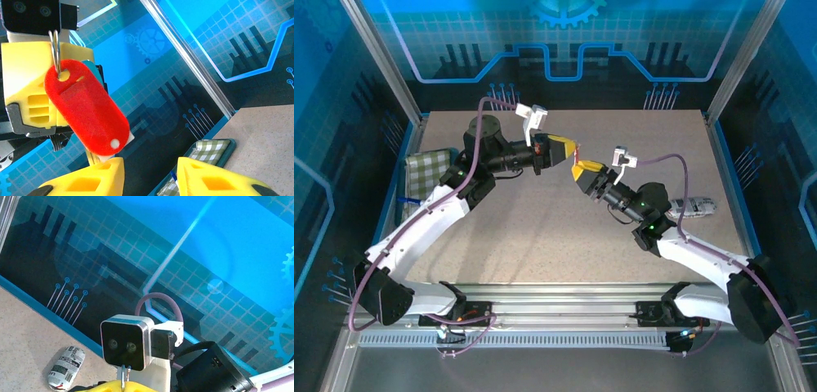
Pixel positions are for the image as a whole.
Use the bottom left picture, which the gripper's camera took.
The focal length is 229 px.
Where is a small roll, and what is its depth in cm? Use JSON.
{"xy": [65, 368], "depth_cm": 57.3}
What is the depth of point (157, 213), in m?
0.608
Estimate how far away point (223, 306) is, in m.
0.650
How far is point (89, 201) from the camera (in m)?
0.642
